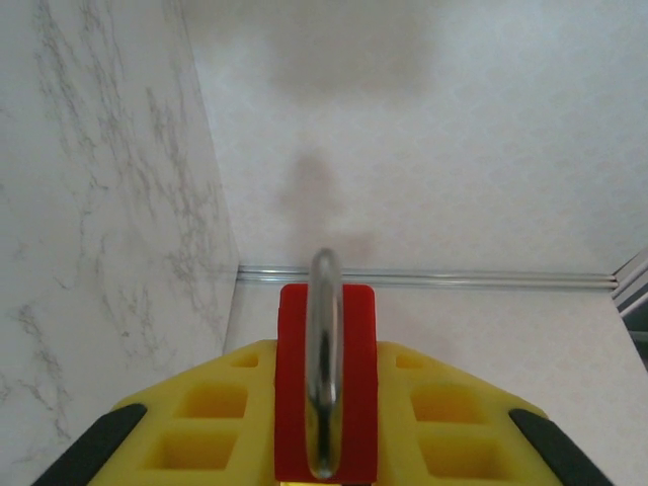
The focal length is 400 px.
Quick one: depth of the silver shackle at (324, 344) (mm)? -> 63
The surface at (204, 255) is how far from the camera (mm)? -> 664
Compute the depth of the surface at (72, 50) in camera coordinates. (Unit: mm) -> 299
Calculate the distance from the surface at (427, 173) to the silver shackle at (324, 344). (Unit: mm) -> 711
